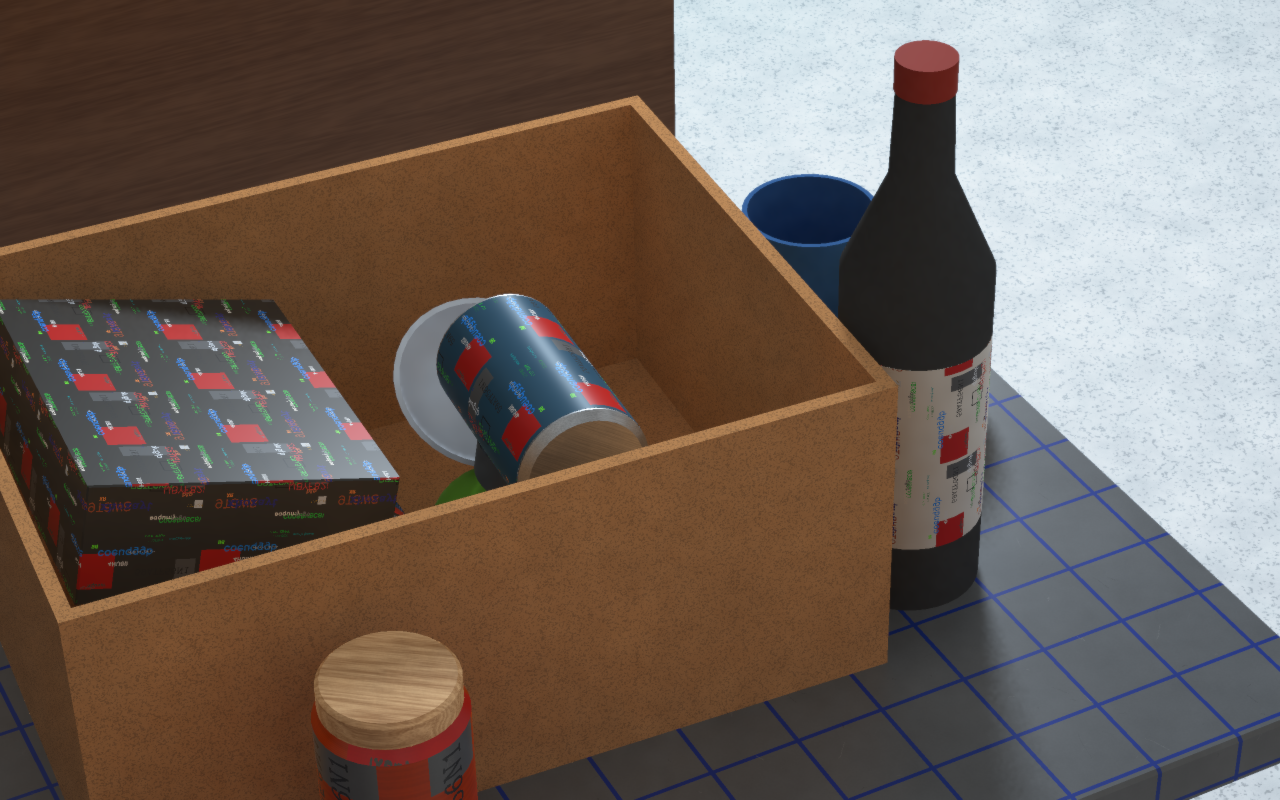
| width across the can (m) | 0.06 |
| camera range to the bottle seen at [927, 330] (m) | 1.38 |
